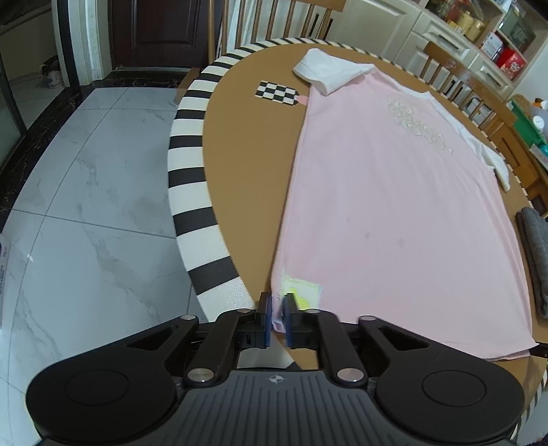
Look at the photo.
From where this photo was taken, how far away is the spot at column 430, row 266? (Unit: centimetres) Digits only.
26.4
Need the camera-distance difference: the spot at column 353, row 297 minus the spot at column 128, row 426. (Unit: centimetres) Digits only.
18.6
Which one is closer to the lens, the spot at column 182, row 33 or the spot at column 71, row 345, in this image?
spot at column 71, row 345
How far is the spot at column 354, row 289 to the spot at column 128, row 426? (Unit: centimetres) Digits only.
21.7
Report the point-to-point distance between the spot at column 453, row 303 and the spot at column 430, row 266. (Unit: centimetres) Digits only.
5.7
Work out how far the spot at column 354, row 289 is from the camera's viewpoint. (Unit: centimetres) Digits only.
22.7
